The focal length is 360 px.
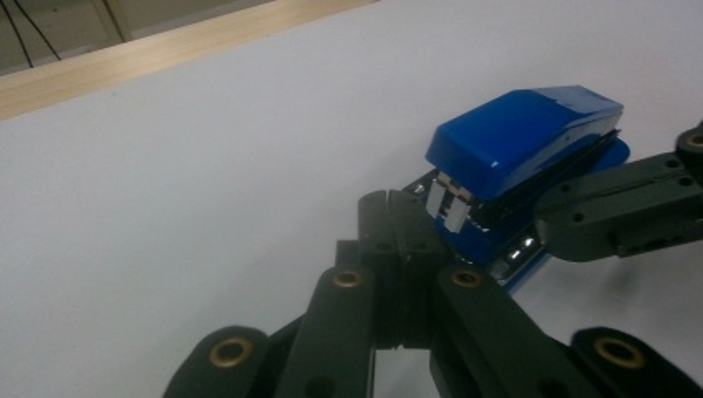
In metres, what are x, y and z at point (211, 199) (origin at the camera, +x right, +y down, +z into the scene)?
(-0.064, 0.000, 0.163)

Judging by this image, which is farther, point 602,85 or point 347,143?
point 602,85

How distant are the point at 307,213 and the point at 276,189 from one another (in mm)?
21

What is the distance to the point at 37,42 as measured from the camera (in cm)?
95.4

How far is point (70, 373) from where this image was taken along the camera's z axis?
0.376 ft

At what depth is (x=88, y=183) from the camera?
0.167 m

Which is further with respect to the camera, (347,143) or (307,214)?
(347,143)

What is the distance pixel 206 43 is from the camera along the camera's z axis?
0.982 ft

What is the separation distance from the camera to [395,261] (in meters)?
0.063

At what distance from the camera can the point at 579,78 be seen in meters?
0.239

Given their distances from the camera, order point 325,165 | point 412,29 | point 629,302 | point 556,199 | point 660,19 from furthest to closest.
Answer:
point 660,19, point 412,29, point 325,165, point 629,302, point 556,199

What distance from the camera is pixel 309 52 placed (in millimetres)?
250

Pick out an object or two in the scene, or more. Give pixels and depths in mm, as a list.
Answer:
- stapler (523, 156): 103 mm

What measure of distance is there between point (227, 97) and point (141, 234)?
100 mm

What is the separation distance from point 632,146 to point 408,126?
123 millimetres

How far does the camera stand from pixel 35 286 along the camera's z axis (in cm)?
13.3

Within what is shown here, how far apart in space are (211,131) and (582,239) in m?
0.175

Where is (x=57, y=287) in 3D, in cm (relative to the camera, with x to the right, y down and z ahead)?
(-11.0, 3.3, 13.3)
